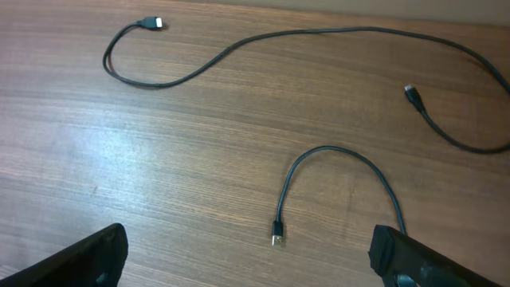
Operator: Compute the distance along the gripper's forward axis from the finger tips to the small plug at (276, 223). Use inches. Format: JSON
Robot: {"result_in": 8.0}
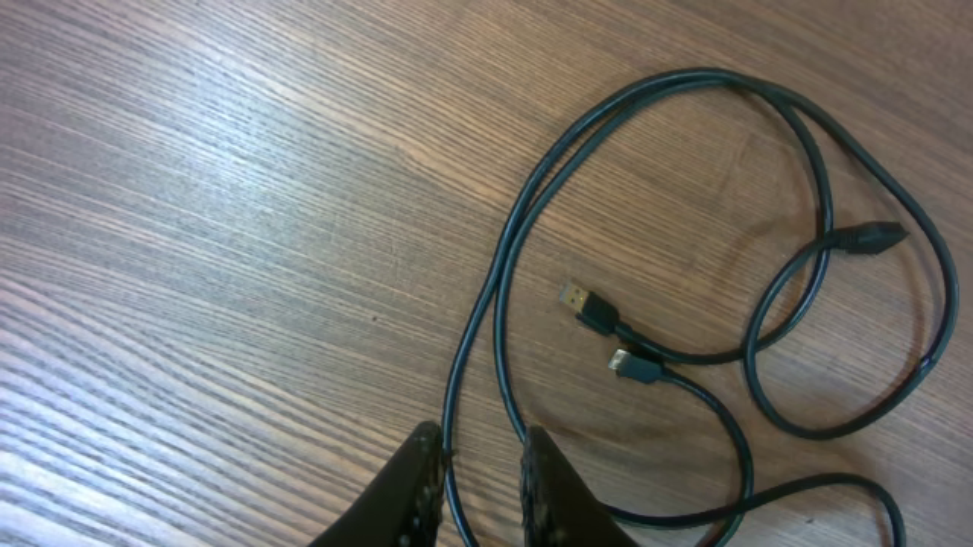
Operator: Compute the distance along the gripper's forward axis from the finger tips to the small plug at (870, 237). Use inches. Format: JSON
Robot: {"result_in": 6.8}
